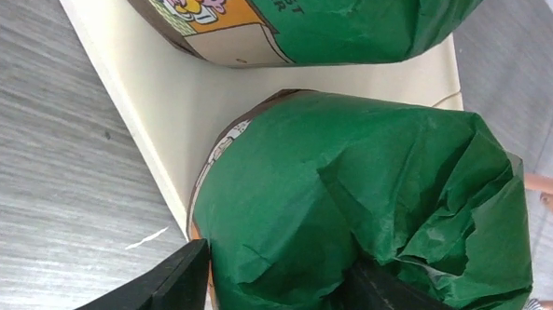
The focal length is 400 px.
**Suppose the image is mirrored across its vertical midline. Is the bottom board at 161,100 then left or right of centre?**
Right

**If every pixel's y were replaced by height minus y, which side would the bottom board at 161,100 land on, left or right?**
Left

